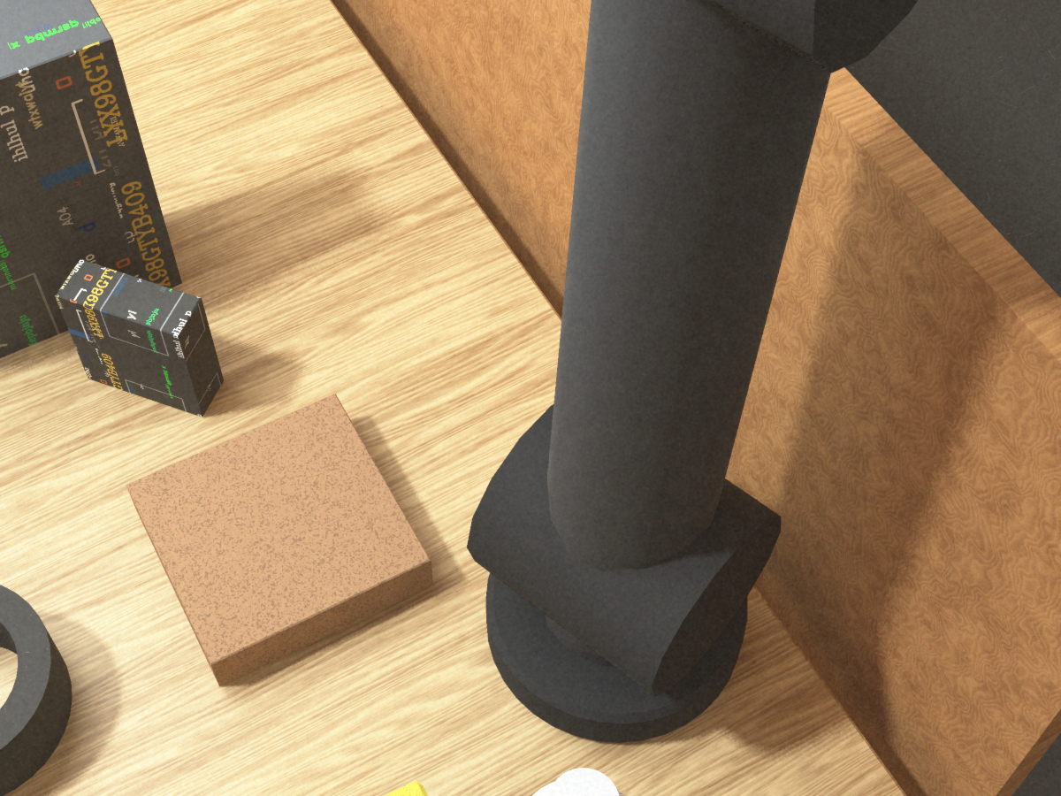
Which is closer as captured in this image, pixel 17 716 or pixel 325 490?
pixel 17 716

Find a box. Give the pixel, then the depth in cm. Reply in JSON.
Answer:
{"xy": [141, 337], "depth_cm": 91.2}

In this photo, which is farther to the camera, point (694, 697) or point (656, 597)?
point (694, 697)

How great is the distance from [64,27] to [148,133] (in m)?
0.246

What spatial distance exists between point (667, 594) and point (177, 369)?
0.341 meters

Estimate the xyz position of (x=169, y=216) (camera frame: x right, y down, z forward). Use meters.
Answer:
(-0.236, -0.119, 1.052)

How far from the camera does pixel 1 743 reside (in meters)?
0.805

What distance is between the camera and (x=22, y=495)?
937 millimetres

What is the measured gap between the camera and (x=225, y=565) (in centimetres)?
87.9

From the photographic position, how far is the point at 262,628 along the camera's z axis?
85.9 centimetres

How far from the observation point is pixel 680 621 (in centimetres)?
74.4

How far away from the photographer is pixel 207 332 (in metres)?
0.934

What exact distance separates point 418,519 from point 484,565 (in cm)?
12.1

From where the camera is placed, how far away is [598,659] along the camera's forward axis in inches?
33.06

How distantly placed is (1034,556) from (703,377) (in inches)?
6.65

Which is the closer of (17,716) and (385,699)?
(17,716)

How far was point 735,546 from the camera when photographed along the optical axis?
0.751m

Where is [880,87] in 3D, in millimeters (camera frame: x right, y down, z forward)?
(467, -415, 2146)
